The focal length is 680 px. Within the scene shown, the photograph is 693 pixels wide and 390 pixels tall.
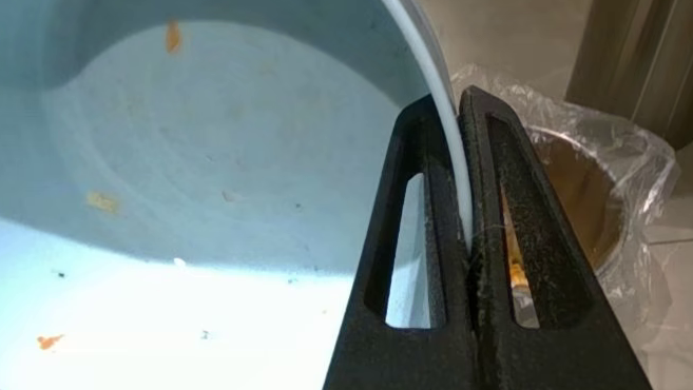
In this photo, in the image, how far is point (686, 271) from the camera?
88.3cm

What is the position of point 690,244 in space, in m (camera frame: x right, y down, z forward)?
(0.473, 0.068, 0.907)

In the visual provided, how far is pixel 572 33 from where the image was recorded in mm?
1214

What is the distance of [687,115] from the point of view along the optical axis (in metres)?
0.949

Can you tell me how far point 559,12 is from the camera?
125.3cm

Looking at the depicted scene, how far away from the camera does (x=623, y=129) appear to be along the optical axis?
0.674 meters

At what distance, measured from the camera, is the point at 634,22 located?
0.856 m

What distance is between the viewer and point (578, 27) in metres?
1.221

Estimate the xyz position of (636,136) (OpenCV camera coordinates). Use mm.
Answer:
(294, -59, 665)

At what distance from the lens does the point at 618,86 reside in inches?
36.84

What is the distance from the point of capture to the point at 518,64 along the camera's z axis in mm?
1168
